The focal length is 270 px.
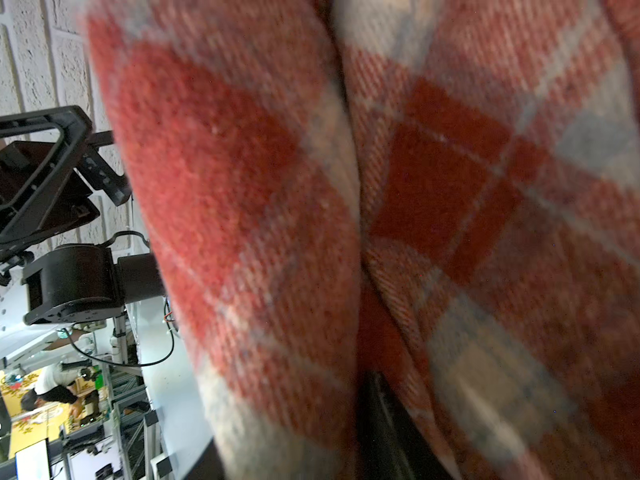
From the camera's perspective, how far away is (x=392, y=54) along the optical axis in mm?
69

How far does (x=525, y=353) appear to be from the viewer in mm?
80

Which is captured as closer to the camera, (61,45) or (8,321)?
(8,321)

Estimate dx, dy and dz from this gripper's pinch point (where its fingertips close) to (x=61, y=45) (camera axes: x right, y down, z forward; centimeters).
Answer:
(-41.6, -34.1, 33.5)

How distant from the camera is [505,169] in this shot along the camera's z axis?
0.219ft

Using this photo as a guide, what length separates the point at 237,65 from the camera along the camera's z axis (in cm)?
5.5

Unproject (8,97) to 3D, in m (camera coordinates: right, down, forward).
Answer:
(-0.485, -0.207, 0.418)

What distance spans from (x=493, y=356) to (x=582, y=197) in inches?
1.94

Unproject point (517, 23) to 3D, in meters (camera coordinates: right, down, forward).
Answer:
(0.042, -0.043, 0.057)

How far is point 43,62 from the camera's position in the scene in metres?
0.425

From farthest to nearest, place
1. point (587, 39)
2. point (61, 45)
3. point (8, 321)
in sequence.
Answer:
point (61, 45) → point (8, 321) → point (587, 39)

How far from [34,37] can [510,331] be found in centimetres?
67.2

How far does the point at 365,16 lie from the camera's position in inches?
2.68

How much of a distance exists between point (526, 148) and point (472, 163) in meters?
0.011

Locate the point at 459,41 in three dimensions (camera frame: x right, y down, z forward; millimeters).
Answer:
(33, -44, 63)

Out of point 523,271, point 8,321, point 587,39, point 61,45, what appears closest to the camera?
point 587,39

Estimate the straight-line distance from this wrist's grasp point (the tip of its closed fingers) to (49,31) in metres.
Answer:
0.637

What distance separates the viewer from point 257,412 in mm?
63

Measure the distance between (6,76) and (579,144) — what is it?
0.670 metres

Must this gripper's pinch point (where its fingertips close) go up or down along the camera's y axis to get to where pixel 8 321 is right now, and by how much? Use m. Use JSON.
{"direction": "down", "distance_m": 0.034}

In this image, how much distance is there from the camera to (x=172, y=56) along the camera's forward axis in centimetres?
5.2

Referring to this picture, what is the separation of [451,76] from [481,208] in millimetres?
33

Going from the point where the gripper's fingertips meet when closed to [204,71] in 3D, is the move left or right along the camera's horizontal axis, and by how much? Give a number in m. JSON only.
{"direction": "left", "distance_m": 0.024}

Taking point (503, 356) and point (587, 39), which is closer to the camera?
point (587, 39)

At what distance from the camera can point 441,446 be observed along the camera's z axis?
85mm

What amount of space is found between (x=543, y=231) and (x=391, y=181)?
40mm

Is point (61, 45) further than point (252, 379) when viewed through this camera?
Yes
